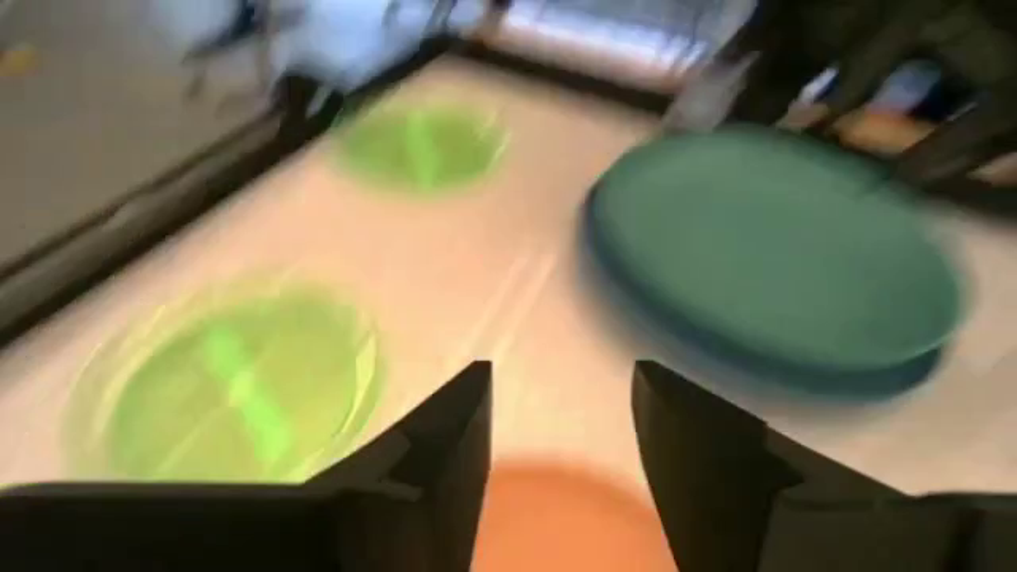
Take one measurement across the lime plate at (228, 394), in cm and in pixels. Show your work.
Actual size ≈ 15.6 cm
Opposite edges: (80, 380), (377, 380)
Size in the image = 377 - 80 = 297 px
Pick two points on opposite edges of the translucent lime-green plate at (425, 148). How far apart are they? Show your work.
Actual size ≈ 13.8 cm
Opposite edges: (340, 150), (501, 150)
Size in the image = 501 - 340 = 161 px
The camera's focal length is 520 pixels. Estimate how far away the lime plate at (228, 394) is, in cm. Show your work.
Depth = focal length · actual size / size in the image = 520 · 15.6 / 297 = 27.3 cm
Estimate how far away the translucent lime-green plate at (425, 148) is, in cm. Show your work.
Depth = focal length · actual size / size in the image = 520 · 13.8 / 161 = 44.6 cm
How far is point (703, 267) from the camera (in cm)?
36.8
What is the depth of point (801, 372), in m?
0.295
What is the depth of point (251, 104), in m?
2.066
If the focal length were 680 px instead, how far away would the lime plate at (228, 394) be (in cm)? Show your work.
Depth = focal length · actual size / size in the image = 680 · 15.6 / 297 = 35.7 cm
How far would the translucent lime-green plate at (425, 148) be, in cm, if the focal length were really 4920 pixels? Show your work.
Depth = focal length · actual size / size in the image = 4920 · 13.8 / 161 = 421.7 cm
